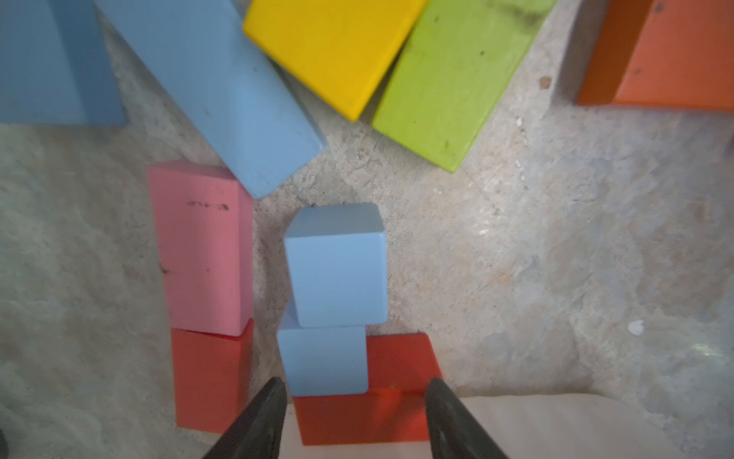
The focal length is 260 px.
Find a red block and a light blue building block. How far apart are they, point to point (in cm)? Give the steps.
Red block: pixel (378, 416), depth ~ 10.0 cm
Light blue building block: pixel (322, 354), depth ~ 8.6 cm
Offset in the image plane ~ 3.5 cm
Depth offset = 10.0 - 8.6 = 1.4 cm
Distance = sqrt(offset in the image plane**2 + depth offset**2) = sqrt(3.5**2 + 1.4**2) = 3.8 cm
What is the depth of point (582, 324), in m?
0.116
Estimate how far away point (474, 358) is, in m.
0.122
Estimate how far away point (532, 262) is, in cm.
10.4
